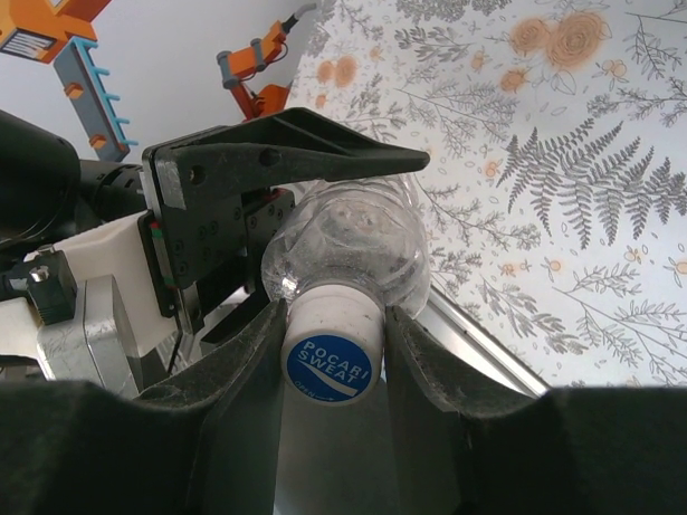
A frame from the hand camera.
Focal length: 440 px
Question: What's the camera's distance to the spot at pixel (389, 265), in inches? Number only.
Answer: 6.5

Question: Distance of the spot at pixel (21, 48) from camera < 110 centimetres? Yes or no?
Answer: yes

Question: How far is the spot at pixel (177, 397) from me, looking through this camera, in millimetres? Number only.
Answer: 69

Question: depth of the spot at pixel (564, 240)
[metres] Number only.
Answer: 0.370

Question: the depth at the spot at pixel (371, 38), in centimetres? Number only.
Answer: 53.1

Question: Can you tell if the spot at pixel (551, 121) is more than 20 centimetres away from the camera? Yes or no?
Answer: yes

